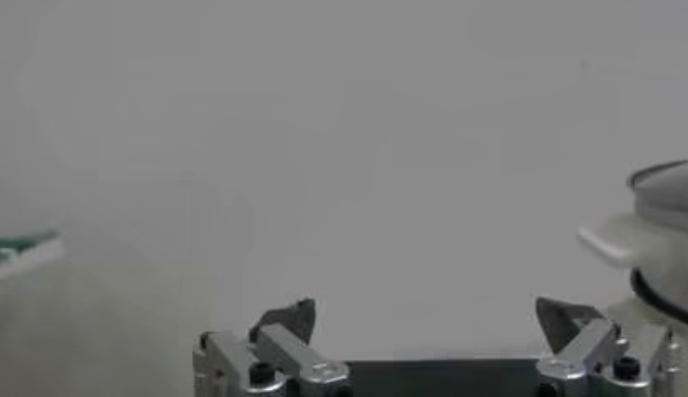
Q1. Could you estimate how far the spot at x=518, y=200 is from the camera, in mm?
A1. 623 millimeters.

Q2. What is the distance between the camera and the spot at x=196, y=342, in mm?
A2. 684 millimeters.

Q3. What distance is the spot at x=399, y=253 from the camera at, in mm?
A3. 646 millimeters.

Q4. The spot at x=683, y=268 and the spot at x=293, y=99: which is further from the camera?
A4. The spot at x=293, y=99.

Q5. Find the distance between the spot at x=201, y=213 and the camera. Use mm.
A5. 665 millimeters.

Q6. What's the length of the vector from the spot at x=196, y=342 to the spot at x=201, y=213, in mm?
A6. 156 millimeters.

